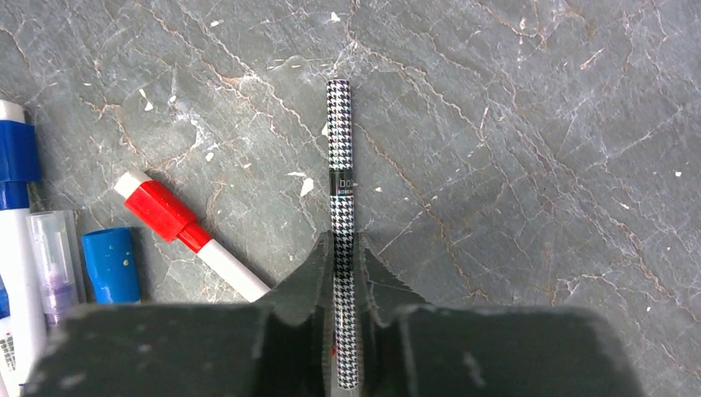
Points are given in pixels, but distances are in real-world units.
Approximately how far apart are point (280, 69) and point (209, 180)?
55 millimetres

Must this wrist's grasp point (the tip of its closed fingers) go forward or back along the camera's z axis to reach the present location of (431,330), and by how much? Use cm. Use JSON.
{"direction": "back", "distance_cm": 11.7}

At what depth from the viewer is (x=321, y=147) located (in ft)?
0.492

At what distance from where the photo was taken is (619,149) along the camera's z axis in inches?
6.13

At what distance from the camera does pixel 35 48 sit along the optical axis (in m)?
0.141

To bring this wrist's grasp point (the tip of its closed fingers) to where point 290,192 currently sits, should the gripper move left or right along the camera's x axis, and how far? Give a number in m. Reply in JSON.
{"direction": "left", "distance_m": 0.023}

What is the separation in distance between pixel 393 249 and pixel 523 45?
0.336ft

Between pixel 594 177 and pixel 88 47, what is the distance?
8.64 inches

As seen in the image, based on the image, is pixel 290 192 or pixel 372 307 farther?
pixel 290 192

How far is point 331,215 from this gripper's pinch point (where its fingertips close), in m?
0.012

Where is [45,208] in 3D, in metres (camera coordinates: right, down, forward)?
(-0.127, 0.004, 0.148)

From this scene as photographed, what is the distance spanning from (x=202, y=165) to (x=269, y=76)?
0.152 feet

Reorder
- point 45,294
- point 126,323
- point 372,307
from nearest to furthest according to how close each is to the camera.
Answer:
point 126,323 < point 372,307 < point 45,294

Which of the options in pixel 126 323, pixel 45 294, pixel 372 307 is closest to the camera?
pixel 126 323

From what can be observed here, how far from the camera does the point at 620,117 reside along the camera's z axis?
0.154 m

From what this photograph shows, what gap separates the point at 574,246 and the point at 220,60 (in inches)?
6.80

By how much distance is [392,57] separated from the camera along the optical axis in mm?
147

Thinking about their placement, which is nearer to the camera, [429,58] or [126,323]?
[126,323]

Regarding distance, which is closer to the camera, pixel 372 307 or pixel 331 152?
pixel 372 307

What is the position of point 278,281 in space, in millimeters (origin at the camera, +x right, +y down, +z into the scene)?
(-31, 36, 155)

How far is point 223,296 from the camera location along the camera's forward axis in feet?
0.508

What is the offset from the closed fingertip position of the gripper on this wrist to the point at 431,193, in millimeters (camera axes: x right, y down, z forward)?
(37, -19, 5)

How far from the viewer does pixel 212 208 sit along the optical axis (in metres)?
0.151

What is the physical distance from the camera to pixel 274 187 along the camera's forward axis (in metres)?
0.151

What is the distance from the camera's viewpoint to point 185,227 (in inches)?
5.54

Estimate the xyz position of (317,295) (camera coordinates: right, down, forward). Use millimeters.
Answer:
(-7, 22, 83)
